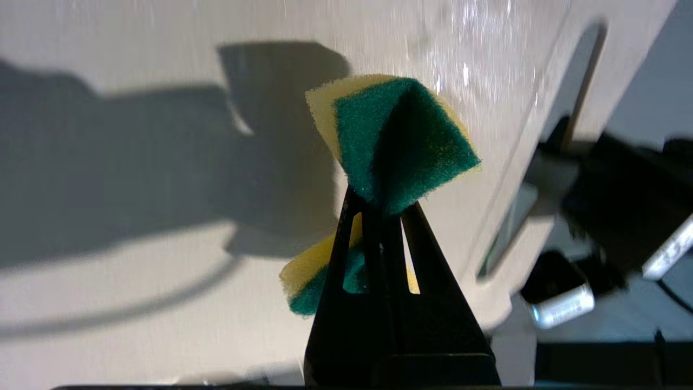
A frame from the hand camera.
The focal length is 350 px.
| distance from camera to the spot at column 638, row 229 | 0.18 m. |
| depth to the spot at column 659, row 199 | 0.17 m. |
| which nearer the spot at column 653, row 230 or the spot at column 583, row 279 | The spot at column 653, row 230. |
